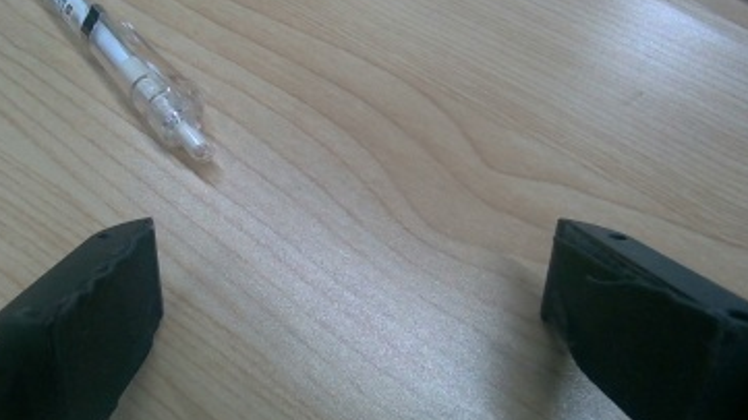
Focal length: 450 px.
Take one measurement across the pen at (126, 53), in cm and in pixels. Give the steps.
Real size ≈ 1.4 cm
Edges: (106, 71), (142, 40)
Size in pixels = √((142 - 106)² + (71 - 40)²) = 48 px
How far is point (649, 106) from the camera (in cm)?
12.8
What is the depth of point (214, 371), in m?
0.096
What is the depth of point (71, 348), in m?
0.060
